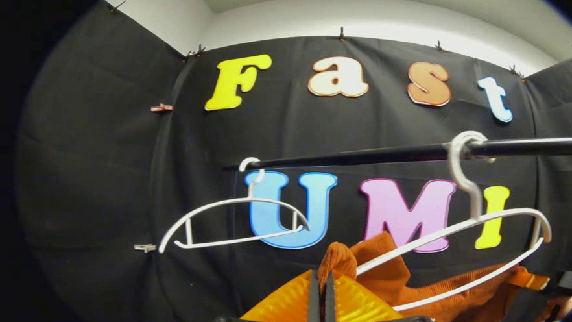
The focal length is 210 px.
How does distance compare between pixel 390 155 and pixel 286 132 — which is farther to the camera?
pixel 286 132

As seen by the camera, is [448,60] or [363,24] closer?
[448,60]

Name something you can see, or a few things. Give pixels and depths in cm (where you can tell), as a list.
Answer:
- white hanger (477, 235)
- black rail (425, 152): 16.8 cm
- orange ribbed garment (419, 291)

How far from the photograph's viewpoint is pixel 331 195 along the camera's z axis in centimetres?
68.2

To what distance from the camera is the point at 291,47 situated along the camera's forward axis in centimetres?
85.0

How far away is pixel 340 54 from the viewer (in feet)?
2.582

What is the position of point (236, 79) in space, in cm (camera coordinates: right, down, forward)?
(-23.7, -41.7, 86.2)

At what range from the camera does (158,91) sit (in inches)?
33.21

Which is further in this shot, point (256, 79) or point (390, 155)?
point (256, 79)

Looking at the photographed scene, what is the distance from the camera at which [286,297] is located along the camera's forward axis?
9.0 cm

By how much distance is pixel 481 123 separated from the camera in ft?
1.817

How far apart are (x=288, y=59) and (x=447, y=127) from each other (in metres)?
0.745

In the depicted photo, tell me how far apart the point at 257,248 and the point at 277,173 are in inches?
12.91

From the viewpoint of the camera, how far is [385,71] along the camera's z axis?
724 mm

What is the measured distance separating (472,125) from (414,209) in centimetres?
47.3

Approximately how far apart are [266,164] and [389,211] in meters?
0.472

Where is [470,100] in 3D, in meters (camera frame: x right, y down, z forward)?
(0.755, -0.318, 0.582)

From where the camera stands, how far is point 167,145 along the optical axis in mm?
857
